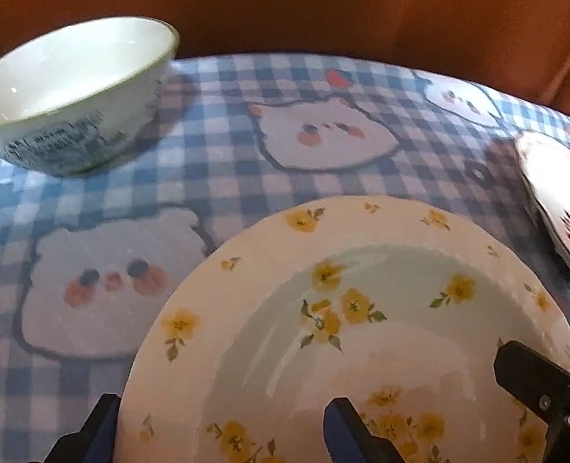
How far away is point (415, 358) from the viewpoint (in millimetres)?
138

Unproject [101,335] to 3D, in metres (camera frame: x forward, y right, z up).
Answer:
(0.135, -0.078, -0.043)

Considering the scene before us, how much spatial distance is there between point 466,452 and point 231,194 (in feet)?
0.557

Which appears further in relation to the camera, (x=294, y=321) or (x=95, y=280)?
(x=95, y=280)

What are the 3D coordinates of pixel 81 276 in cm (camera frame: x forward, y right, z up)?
(15.1, -9.6, -1.9)

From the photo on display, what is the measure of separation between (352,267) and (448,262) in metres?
0.045

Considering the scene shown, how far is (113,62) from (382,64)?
0.758 ft

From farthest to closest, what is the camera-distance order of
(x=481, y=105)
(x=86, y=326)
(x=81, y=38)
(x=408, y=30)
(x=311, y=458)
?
(x=481, y=105), (x=408, y=30), (x=81, y=38), (x=86, y=326), (x=311, y=458)

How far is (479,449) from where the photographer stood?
0.116 meters

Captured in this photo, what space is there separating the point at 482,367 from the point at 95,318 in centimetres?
17.4

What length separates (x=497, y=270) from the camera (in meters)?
0.144

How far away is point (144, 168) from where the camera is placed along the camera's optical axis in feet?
0.653

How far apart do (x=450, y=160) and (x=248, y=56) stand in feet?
0.593

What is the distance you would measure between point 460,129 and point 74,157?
29.1 cm

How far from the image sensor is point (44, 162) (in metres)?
0.145

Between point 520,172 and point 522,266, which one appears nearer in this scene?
point 522,266

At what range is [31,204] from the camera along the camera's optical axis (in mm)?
175

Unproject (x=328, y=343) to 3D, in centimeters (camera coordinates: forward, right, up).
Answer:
(13.4, 1.8, -4.2)

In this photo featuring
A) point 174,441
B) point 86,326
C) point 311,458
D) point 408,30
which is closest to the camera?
point 174,441

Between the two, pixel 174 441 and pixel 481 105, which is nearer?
pixel 174 441

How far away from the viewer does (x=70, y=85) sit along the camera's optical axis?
191 millimetres

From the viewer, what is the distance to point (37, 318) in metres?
0.134

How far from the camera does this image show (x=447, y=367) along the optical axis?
0.448ft
